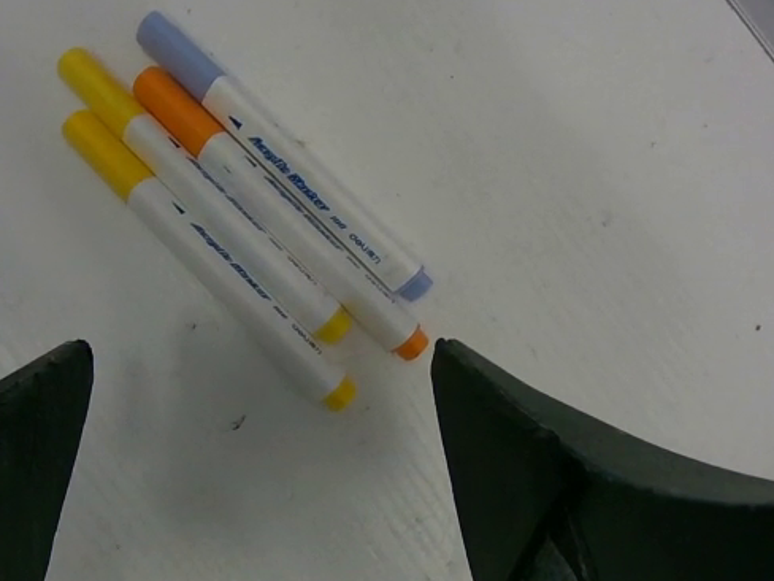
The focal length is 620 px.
(1) How much lateral travel brings the tool tip in line with the yellow cap near (x=107, y=97) (cm)?
Solution: left: 5.3 centimetres
(2) Distance from the end of the fingers to the orange-red pen cap near (x=162, y=97), please. I need it in cm.
Solution: 9.4 centimetres
(3) how far is the yellow cap near (x=107, y=97) in front of gripper along the direction its pointing
I need it in cm.
Solution: 8.5 centimetres
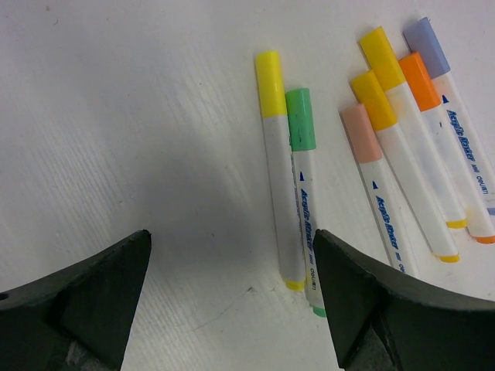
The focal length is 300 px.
(4) How much lateral travel brings the tool tip in line with the green cap near (x=299, y=112) (cm)?
Solution: right: 3.2 centimetres
(5) Distance from the end of the fingers to the pen near (x=268, y=69), please. I need it in cm.
Solution: 8.4 centimetres
(6) how far is the yellow cap near (x=375, y=45) in front of gripper along the direction its pointing
I need it in cm.
Solution: 7.6 centimetres
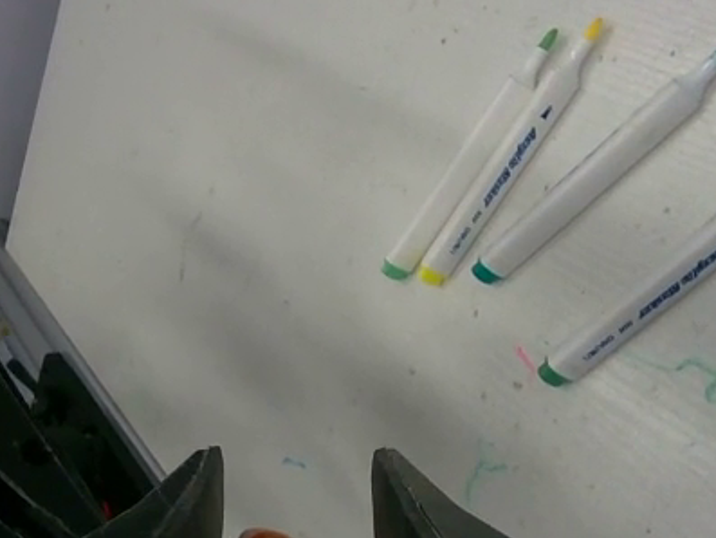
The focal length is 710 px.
(7) How much lateral travel brings the tool tip in line with the white pen near (x=675, y=102) (cm)?
Solution: right: 11.8 centimetres
(8) how far is the white pen near (x=675, y=102) in front of gripper along the direction its pointing
I need it in cm.
Solution: 11.9 centimetres
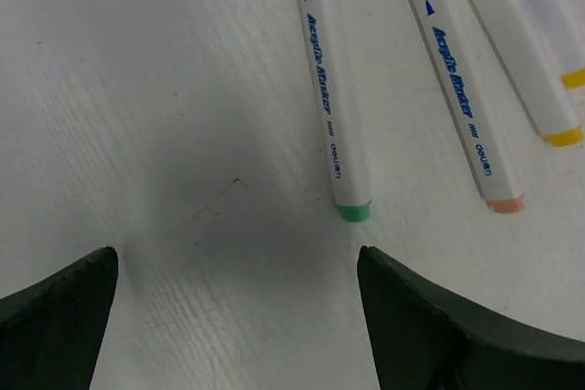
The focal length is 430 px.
(9) How much lateral travel brings the tool tip in line with the pen near (x=354, y=198) (cm)?
Solution: right: 3.9 centimetres
(10) how far is the yellow cap near (x=567, y=137) in front of gripper along the direction its pointing
I need it in cm.
Solution: 3.4 centimetres
